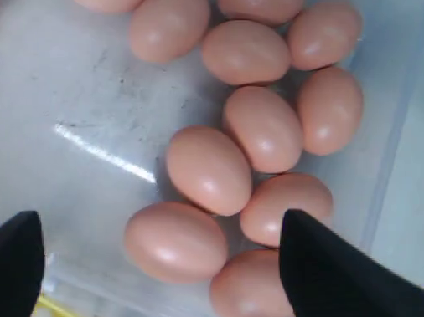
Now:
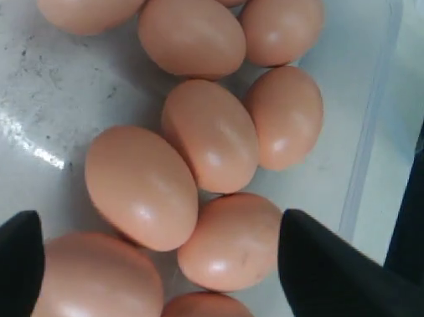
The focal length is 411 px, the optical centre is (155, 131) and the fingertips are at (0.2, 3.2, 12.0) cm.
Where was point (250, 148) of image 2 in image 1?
[294, 136]
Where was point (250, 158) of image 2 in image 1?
[294, 144]
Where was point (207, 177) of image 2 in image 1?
[259, 160]
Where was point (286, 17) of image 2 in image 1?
[326, 29]
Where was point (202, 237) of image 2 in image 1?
[257, 206]
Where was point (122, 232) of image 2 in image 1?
[195, 202]
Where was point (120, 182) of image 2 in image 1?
[190, 165]
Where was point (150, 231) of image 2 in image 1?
[215, 200]
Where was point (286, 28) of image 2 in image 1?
[326, 38]
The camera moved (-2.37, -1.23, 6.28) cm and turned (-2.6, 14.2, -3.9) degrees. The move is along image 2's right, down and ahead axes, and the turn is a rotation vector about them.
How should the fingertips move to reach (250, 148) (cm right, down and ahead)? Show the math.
Match in image 1: (294, 136)
Lens distortion: small
Corrected for the turn = (294, 136) rotated by (2.6, -14.2, 3.9) degrees = (187, 123)
Parallax in x = 187 − 250 = -63 px
Pixels from centre = 187 − 155 = 32 px
Depth = (focal length × move right − pixels from centre × move ahead) / parallax = (411 × (-2.37) − 32 × 6.28) / (-63) = (-974.07 − 200.96) / (-63) = -1175.03 / (-63) = 18.7 cm
Right of the camera = (x − centre x) × depth / focal length = (250 − 155) × 18.7 / 411 = 4.3 cm
Down from the camera = (y − centre y) × depth / focal length = (148 − 131) × 18.7 / 411 = 0.8 cm
Offset = (right, down, depth) − fingertips = (4.3, 0.8, 18.7) − (0.2, 3.2, 12.0) = (4.1, -2.4, 6.7) cm
Is that point where the fingertips would close? no
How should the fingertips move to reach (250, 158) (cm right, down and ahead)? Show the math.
Match in image 1: (294, 144)
Lens distortion: small
Corrected for the turn = (294, 144) rotated by (2.6, -14.2, 3.9) degrees = (187, 131)
Parallax in x = 187 − 250 = -63 px
Pixels from centre = 187 − 155 = 32 px
Depth = (focal length × move right − pixels from centre × move ahead) / parallax = (411 × (-2.37) − 32 × 6.28) / (-63) = (-974.07 − 200.96) / (-63) = -1175.03 / (-63) = 18.7 cm
Right of the camera = (x − centre x) × depth / focal length = (250 − 155) × 18.7 / 411 = 4.3 cm
Down from the camera = (y − centre y) × depth / focal length = (158 − 131) × 18.7 / 411 = 1.2 cm
Offset = (right, down, depth) − fingertips = (4.3, 1.2, 18.7) − (0.2, 3.2, 12.0) = (4.1, -2.0, 6.7) cm
Is that point where the fingertips would close? no
